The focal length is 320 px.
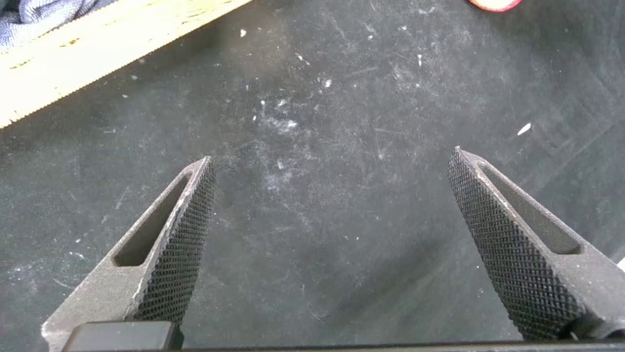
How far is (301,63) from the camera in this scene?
29.3 cm

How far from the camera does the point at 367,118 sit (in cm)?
30.3

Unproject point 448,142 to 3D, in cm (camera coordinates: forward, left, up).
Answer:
(32.1, -14.5, 3.3)

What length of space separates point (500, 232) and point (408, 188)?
221 millimetres

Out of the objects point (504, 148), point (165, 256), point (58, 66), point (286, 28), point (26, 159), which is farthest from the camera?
point (504, 148)

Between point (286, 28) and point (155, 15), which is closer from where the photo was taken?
point (155, 15)

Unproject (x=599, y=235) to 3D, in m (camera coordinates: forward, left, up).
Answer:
(0.357, -0.335, -0.069)

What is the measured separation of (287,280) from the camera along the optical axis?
10.70 inches

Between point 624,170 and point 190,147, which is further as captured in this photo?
point 624,170

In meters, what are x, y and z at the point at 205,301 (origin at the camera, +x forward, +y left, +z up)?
(0.255, 0.082, -0.103)

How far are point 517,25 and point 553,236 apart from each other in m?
0.377

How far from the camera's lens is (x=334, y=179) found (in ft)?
0.952

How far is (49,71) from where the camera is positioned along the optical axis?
0.215 metres

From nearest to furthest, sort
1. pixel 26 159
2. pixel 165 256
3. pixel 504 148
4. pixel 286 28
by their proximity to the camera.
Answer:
pixel 165 256, pixel 26 159, pixel 286 28, pixel 504 148

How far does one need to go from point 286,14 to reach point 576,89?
0.349m

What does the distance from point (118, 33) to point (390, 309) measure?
316 mm

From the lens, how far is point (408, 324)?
0.294m

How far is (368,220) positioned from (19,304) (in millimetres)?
281

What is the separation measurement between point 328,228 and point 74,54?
232 mm

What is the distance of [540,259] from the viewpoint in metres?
0.075

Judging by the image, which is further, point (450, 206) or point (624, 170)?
point (624, 170)

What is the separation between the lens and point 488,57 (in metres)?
0.344

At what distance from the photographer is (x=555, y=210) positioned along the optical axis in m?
0.345
